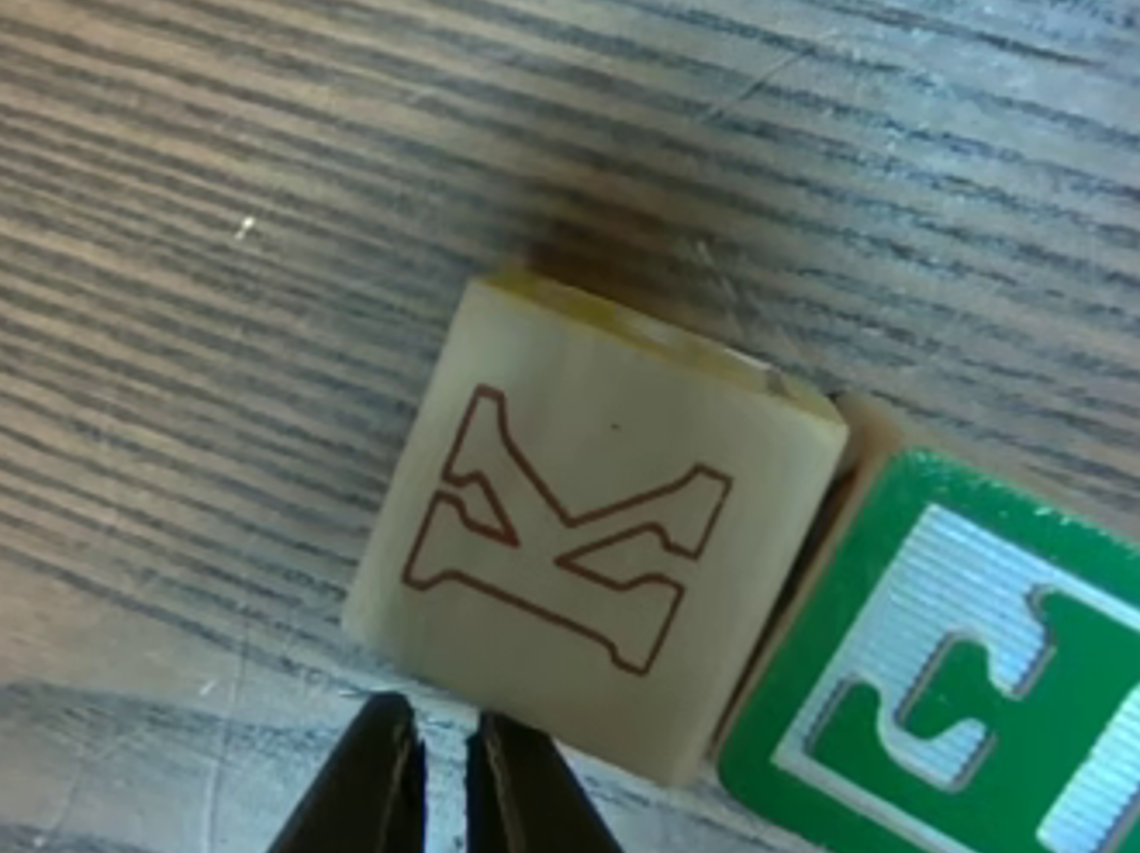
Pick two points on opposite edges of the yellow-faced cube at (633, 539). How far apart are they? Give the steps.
Real size ≈ 2.9 cm
Opposite edges: (409, 443), (774, 600)
Size in pixels = √((774 − 409)² + (600 − 443)²) = 397 px
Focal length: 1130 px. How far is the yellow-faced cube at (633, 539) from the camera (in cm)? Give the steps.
Distance = focal length × real size ÷ size in pixels = 1130 × 2.9 ÷ 397 = 8.3 cm
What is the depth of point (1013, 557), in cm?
7.6
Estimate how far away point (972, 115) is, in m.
0.101
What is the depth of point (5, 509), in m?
0.126
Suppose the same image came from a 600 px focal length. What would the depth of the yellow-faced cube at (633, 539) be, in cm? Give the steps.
Distance = focal length × real size ÷ size in pixels = 600 × 2.9 ÷ 397 = 4.4 cm
